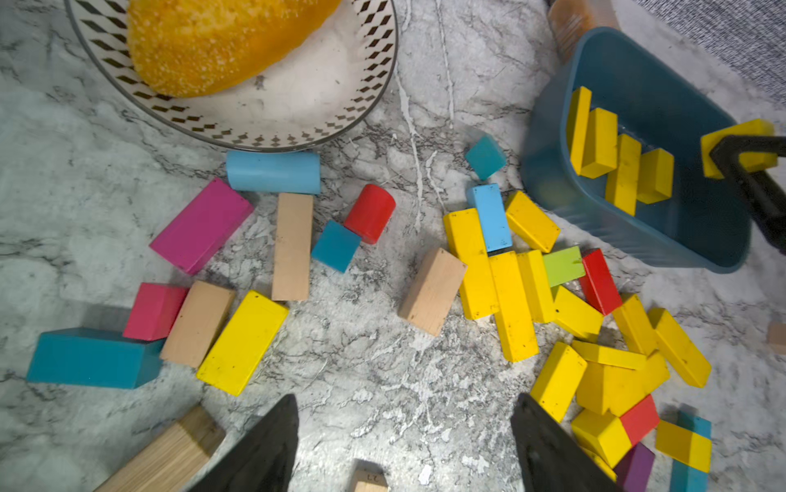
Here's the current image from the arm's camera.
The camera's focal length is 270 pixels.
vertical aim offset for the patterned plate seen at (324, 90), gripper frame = up by 0.096 metres
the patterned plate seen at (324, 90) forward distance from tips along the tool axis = 0.194 metres
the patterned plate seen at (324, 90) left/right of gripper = left
